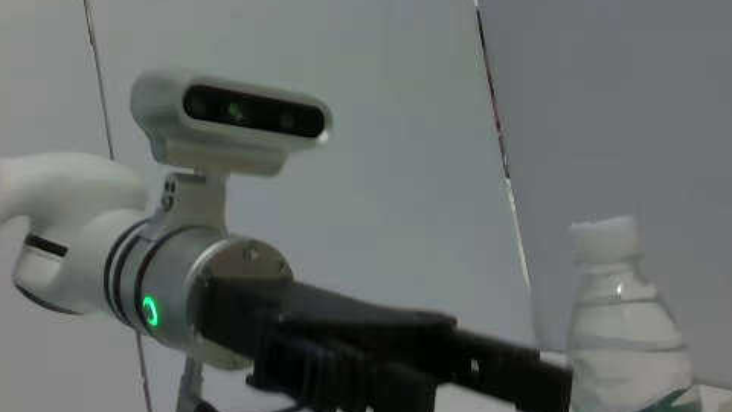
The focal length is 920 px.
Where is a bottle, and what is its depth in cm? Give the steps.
Pixel: (626, 363)
Edges: (568, 358), (684, 339)
Apparent span = √((684 − 568)² + (358 − 339)²) = 118 px
True span ≈ 5.5 cm
Distance from the camera = focal length × true span / apparent span = 920 × 5.5 / 118 = 42.9 cm
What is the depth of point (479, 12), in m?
0.990
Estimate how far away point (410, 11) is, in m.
0.964
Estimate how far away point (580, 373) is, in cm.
45.0
